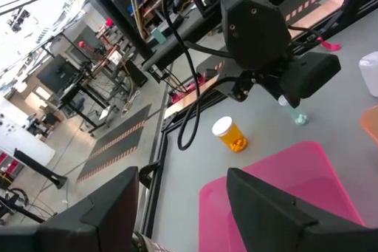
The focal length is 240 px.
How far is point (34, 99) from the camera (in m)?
4.652
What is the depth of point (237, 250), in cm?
35.2
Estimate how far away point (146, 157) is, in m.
2.672
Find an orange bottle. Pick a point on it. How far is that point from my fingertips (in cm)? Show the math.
Where the fingertips would meet: pixel (184, 177), depth ≈ 11.0 cm
Orange bottle: pixel (230, 136), depth ≈ 46.3 cm
Ahead = object depth − fingertip depth = 46.3 − 11.0 = 35.3 cm
Right of the fingertips ≈ 12.2 cm
Down from the fingertips ≈ -1.7 cm
Total distance = √(ahead² + right² + down²) = √(35.3² + 12.2² + (-1.7)²) = 37.4 cm
